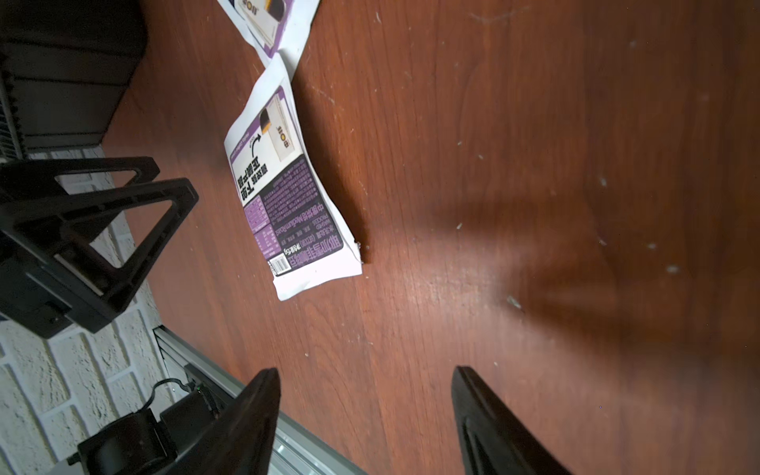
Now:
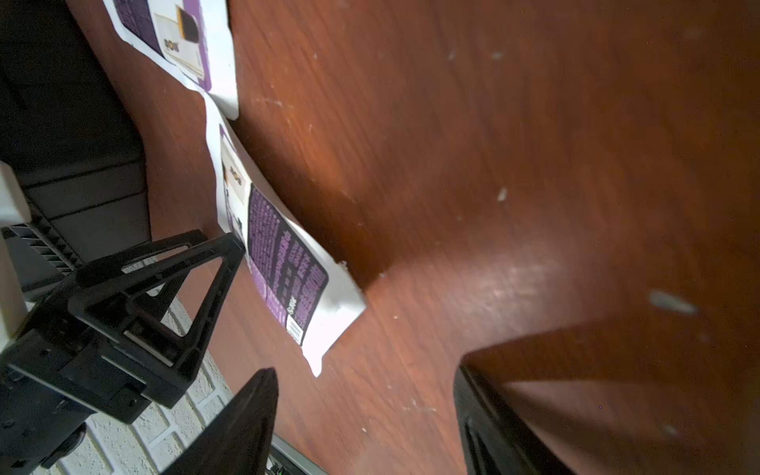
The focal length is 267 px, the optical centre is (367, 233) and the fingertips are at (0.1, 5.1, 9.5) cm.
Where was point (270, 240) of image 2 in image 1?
[299, 200]
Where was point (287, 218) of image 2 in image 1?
[324, 194]
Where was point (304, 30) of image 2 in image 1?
[373, 69]
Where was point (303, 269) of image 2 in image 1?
[323, 233]
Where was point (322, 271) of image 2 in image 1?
[339, 241]
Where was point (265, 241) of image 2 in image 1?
[291, 197]
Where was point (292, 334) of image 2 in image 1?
[273, 266]
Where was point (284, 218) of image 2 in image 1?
[322, 193]
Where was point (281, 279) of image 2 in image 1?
[292, 229]
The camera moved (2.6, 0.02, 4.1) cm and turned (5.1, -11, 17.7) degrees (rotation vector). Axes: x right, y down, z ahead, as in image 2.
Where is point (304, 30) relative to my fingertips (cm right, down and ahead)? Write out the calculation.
Same point in image 1: (373, 69)
Lens distortion: small
Without the rotation = (373, 69) rotated by (-5.1, 11, -17.7) degrees = (378, 97)
Disparity in x = 378 - 304 = 74 px
Pixels from centre = 378 - 367 = 11 px
Depth = (focal length * move right - pixels from centre * move ahead) / disparity = (267 * 2.6 - 11 * 4.1) / 74 = (694.2 - 45.1) / 74 = 649.1 / 74 = 8.8 cm
Right of the camera ≈ -2.1 cm
Down from the camera ≈ -6.2 cm
From the fingertips = (right, down, depth) - fingertips = (-2.1, -6.2, 8.8) - (0.1, 5.1, 9.5) = (-2.2, -11.3, -0.7) cm
Between the fingers? no
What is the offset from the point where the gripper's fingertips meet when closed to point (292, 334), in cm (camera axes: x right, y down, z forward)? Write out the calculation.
Same point in image 1: (273, 266)
Lens distortion: small
Without the rotation = (273, 266) rotated by (-5.1, 11, -17.7) degrees = (343, 307)
Disparity in x = 343 - 292 = 51 px
Pixels from centre = 343 - 367 = -24 px
Depth = (focal length * move right - pixels from centre * move ahead) / disparity = (267 * 2.6 - (-24) * 4.1) / 51 = (694.2 - (-98.4)) / 51 = 792.6 / 51 = 15.5 cm
Right of the camera ≈ -4.3 cm
Down from the camera ≈ 5.5 cm
From the fingertips = (right, down, depth) - fingertips = (-4.3, 5.5, 15.5) - (0.1, 5.1, 9.5) = (-4.4, 0.4, 6.0) cm
Between the fingers? no
